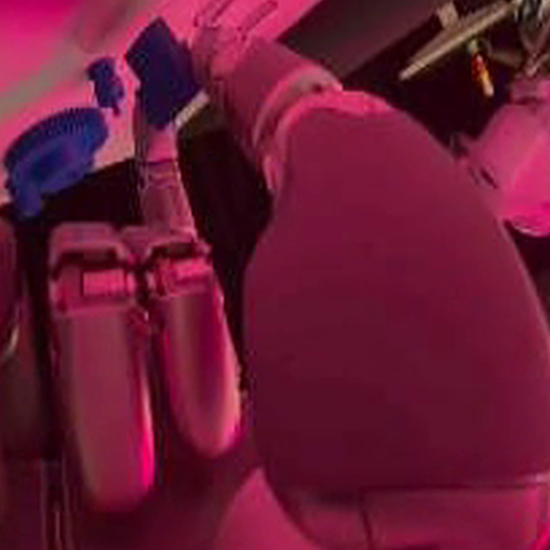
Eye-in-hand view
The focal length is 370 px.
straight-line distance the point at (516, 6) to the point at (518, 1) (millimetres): 28
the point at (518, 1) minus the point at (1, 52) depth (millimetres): 995
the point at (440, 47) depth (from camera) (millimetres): 1327
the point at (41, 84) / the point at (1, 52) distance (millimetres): 33
